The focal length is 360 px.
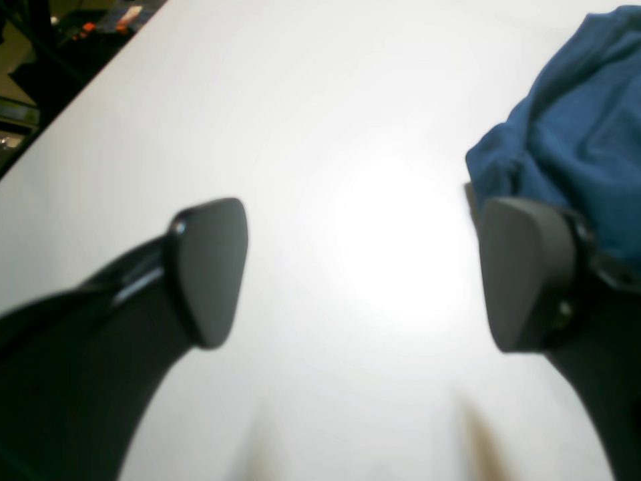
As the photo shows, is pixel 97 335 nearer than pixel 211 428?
Yes

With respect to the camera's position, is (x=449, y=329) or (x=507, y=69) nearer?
(x=449, y=329)

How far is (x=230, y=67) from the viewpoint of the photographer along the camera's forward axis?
0.330m

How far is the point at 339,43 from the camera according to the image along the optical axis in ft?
1.022

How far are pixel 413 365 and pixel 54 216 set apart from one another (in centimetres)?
26.8

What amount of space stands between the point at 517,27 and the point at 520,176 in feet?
0.532

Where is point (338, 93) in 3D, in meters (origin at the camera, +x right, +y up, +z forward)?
(0.014, 0.111, 0.277)

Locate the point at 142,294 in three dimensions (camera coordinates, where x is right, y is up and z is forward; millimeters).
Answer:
(-31, -10, 69)

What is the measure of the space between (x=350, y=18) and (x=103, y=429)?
35.6cm

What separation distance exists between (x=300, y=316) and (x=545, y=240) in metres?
0.143

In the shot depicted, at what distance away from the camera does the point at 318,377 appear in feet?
0.566

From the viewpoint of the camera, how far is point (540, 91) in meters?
0.217

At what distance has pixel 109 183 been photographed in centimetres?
28.5

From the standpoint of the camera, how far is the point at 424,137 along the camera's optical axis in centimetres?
23.3

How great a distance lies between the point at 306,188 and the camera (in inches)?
9.25

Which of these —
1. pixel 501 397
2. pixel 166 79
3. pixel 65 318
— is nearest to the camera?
pixel 65 318

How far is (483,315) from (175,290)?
0.466 ft

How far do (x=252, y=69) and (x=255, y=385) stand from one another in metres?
0.259

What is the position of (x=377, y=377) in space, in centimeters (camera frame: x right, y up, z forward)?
(2.7, -6.3, 16.5)

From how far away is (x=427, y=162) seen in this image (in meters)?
0.221

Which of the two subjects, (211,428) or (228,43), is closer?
(211,428)

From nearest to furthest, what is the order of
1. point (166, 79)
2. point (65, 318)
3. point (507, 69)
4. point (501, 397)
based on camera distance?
point (65, 318) → point (501, 397) → point (507, 69) → point (166, 79)

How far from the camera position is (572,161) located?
7.48 inches
